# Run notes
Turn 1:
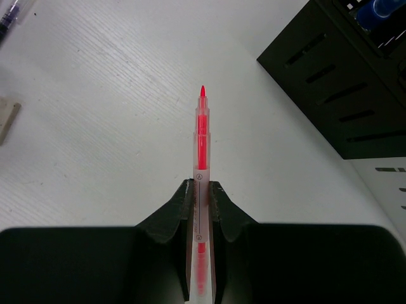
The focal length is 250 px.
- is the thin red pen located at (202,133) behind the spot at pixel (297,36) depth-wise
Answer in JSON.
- {"value": false}
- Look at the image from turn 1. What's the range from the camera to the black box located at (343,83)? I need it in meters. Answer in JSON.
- {"value_m": 0.254}
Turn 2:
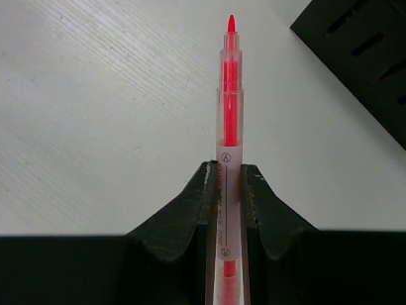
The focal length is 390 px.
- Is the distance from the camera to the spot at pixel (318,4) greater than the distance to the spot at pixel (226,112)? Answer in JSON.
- {"value": true}
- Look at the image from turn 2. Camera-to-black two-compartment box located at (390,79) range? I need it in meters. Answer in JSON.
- {"value_m": 0.335}
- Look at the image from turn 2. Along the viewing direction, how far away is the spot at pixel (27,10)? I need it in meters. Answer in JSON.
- {"value_m": 0.360}
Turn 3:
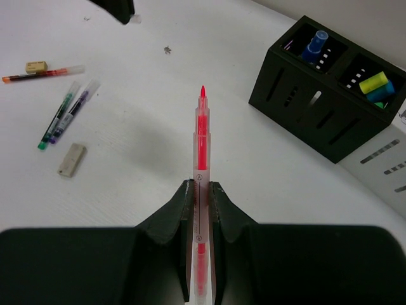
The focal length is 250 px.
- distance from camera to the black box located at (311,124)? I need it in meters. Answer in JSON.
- {"value_m": 0.398}
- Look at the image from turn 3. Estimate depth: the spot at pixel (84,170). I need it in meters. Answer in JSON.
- {"value_m": 0.390}
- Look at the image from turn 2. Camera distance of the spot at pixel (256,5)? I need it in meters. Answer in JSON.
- {"value_m": 0.393}
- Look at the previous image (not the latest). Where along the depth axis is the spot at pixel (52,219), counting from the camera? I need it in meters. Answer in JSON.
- {"value_m": 0.345}
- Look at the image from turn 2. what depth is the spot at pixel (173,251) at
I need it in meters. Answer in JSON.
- {"value_m": 0.071}
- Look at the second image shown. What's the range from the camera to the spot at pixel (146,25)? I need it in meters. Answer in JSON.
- {"value_m": 0.374}
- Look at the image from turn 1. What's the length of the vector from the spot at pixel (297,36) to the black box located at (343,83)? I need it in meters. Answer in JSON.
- {"value_m": 0.068}
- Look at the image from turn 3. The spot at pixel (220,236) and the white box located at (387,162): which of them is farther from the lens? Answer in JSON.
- {"value": "white box located at (387,162)"}
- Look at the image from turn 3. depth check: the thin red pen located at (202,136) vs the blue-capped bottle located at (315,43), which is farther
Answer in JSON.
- {"value": "blue-capped bottle"}
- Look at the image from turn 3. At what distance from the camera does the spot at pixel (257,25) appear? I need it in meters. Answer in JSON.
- {"value_m": 0.567}
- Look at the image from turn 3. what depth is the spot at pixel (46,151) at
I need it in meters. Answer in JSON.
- {"value_m": 0.399}
